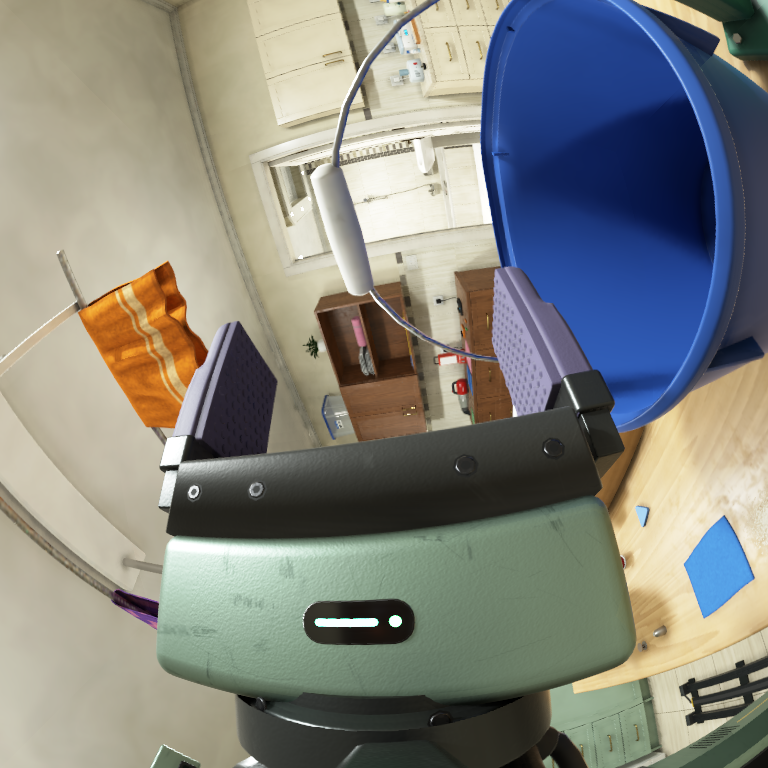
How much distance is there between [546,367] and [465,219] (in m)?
5.20

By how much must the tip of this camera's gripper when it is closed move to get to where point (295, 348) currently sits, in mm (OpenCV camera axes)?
(-811, -306, 2950)

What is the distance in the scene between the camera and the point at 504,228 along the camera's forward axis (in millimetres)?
304

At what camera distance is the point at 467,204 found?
14.455 ft

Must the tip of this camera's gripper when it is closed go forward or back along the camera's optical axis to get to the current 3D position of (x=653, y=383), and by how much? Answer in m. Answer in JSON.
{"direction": "forward", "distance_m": 0.059}

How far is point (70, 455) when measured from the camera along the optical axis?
3.010 ft

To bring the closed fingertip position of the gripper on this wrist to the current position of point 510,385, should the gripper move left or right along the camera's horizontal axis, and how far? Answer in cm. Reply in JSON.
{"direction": "right", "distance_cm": 5.0}

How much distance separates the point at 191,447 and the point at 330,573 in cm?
5.8

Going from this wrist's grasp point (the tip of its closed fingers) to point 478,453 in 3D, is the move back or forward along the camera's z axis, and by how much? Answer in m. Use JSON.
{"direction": "back", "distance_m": 0.066}

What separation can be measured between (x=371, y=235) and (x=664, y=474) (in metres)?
5.64

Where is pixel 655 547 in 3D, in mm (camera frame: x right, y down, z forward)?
(462, 278, 407)

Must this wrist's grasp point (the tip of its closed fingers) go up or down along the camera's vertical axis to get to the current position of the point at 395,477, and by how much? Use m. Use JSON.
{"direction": "down", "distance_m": 0.039}

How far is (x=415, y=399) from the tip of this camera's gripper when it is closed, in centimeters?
289.3

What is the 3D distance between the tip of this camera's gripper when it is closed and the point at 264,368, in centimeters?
4.8

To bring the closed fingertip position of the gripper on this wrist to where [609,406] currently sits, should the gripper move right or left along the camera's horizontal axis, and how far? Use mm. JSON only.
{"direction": "right", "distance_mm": 58}

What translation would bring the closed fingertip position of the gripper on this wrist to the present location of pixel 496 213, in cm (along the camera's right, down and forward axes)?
(11.7, -14.9, 17.0)

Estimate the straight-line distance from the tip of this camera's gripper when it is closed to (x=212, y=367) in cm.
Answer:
6.0

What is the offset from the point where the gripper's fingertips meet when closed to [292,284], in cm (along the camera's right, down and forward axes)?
(-75.8, -80.9, 258.2)

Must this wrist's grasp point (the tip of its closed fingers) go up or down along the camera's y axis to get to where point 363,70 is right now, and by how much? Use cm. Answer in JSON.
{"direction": "up", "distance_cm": 13.0}

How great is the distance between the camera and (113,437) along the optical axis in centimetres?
117.1
